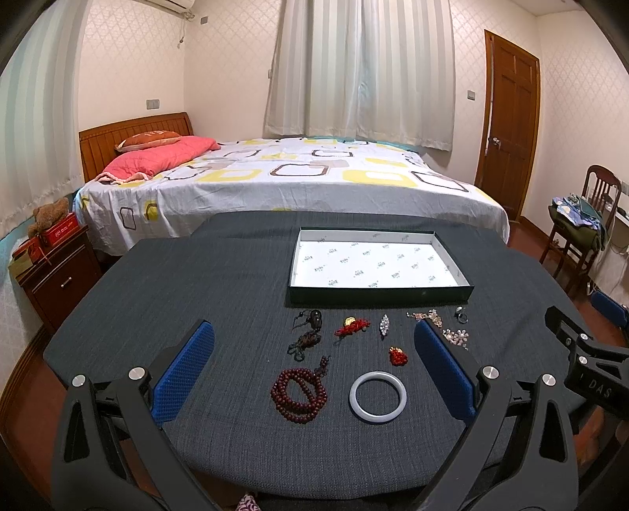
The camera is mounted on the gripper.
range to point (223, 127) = 1.97 m
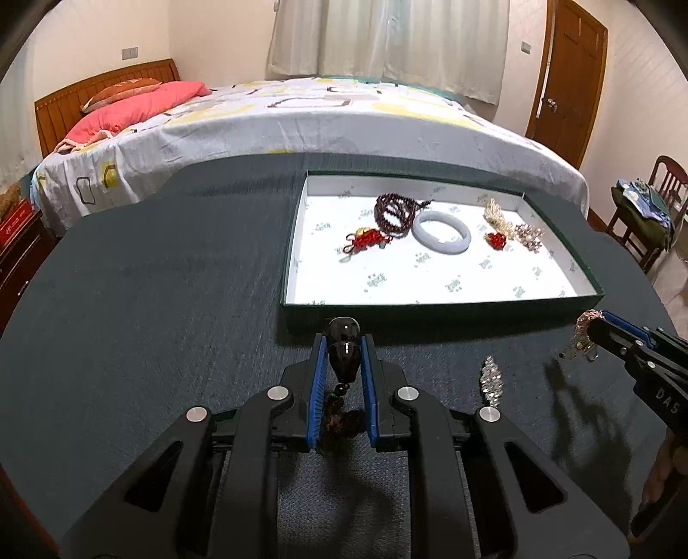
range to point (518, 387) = 0.16 m
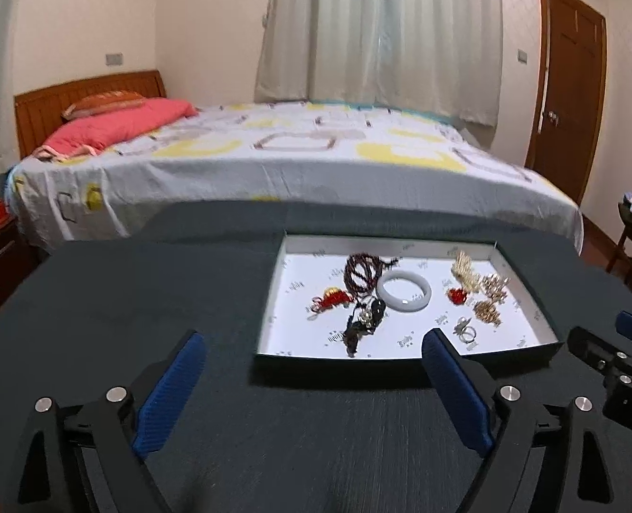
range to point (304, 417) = 0.22 m
